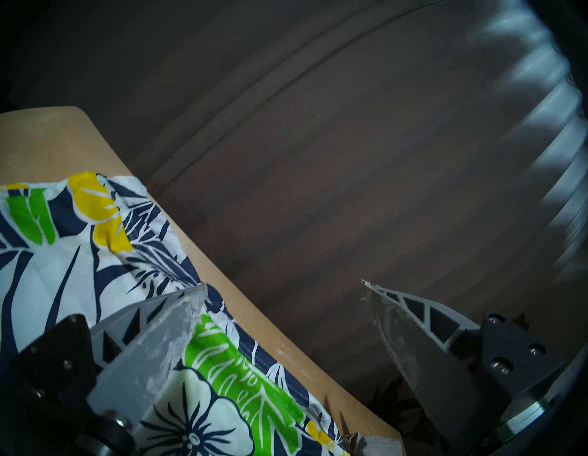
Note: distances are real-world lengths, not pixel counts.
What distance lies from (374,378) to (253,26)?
5.969 feet

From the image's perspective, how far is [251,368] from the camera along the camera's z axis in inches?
8.10

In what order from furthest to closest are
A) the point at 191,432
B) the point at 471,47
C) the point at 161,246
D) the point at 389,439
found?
1. the point at 471,47
2. the point at 389,439
3. the point at 161,246
4. the point at 191,432

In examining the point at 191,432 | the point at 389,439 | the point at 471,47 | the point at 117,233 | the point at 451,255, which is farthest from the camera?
the point at 451,255

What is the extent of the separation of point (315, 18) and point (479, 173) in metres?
0.87

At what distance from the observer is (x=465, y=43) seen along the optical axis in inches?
25.31

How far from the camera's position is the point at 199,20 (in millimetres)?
610

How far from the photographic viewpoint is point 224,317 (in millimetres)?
231

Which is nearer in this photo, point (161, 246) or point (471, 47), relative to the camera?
point (161, 246)

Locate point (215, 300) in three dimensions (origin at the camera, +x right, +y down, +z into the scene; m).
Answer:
(-0.088, 0.087, 0.259)

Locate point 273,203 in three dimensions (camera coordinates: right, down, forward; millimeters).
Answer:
(-60, -91, 862)

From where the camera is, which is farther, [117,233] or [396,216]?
[396,216]

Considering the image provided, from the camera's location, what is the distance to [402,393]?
1.09 m

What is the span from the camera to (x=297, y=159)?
0.80 m

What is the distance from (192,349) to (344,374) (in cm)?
135.2

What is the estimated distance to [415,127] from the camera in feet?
2.52

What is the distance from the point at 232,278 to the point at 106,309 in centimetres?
85.4

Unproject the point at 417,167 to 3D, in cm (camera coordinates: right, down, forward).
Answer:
(49.5, -22.9, 81.9)

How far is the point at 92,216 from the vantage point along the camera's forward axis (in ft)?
0.60

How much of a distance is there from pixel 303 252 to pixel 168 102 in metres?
0.76

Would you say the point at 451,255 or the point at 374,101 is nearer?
the point at 374,101

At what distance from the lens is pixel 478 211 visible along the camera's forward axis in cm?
88.1

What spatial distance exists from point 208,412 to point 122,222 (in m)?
0.19
